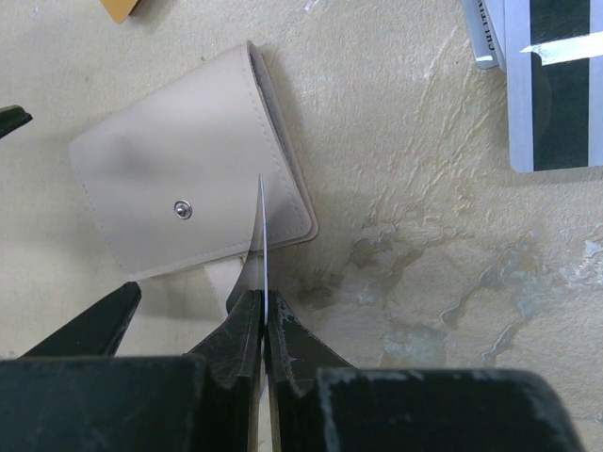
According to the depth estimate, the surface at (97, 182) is 187 mm from the camera.
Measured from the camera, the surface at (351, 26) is 144 mm away.
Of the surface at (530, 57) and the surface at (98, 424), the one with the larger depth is the surface at (530, 57).
